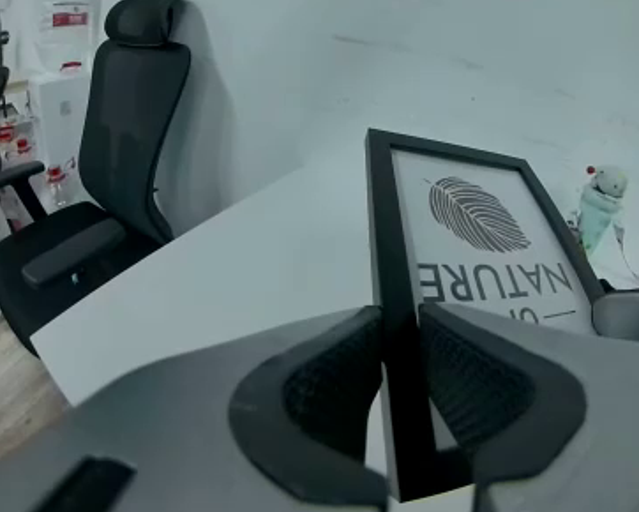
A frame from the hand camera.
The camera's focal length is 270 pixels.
less depth (the spot at pixel x=189, y=332 vs the spot at pixel x=368, y=87): the spot at pixel x=189, y=332
camera-to-spot at pixel x=521, y=143 distance: 40.1 cm
the spot at pixel x=375, y=2 observed depth: 37.6 cm
